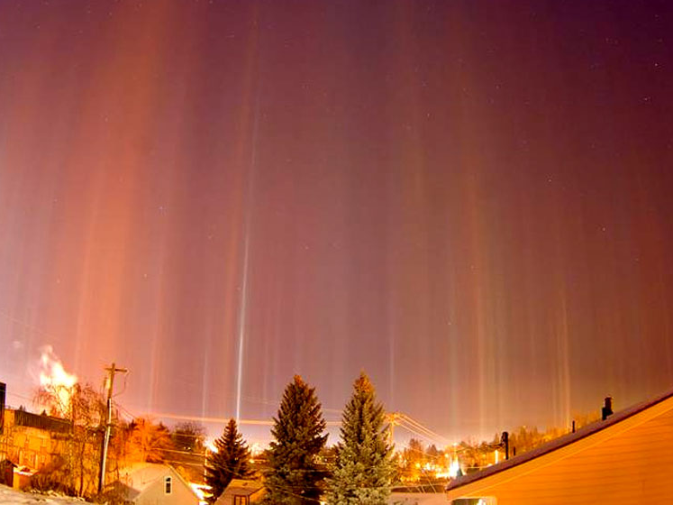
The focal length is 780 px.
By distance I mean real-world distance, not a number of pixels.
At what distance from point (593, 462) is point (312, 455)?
39556mm

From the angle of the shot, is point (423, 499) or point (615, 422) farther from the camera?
point (423, 499)

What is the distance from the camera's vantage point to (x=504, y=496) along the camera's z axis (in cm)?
2002

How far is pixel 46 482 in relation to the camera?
45.7 meters

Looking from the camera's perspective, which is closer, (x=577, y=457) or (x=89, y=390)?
(x=577, y=457)

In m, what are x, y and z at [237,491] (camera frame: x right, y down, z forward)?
(-8.46, 20.34, 66.34)

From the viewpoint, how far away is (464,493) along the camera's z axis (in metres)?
20.7

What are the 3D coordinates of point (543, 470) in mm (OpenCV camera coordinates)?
(5340, 5606, 20000)

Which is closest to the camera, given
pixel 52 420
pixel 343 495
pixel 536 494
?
pixel 536 494

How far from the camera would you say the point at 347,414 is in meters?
52.4

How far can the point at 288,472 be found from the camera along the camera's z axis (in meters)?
56.6

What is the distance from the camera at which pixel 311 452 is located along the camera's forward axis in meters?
57.3

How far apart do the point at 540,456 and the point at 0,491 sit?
42.0 feet

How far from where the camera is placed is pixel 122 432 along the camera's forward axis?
6987 centimetres

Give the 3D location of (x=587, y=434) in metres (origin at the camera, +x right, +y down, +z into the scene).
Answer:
(6.50, 4.69, 20.06)

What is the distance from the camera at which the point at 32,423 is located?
213 ft

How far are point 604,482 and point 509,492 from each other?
246cm

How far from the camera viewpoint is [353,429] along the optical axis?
5222 centimetres

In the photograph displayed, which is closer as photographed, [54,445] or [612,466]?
[612,466]

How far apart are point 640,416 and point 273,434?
1616 inches

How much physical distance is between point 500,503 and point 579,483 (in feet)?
6.85

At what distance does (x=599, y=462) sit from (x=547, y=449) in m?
1.34

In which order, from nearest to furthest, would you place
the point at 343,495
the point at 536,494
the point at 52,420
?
the point at 536,494
the point at 343,495
the point at 52,420
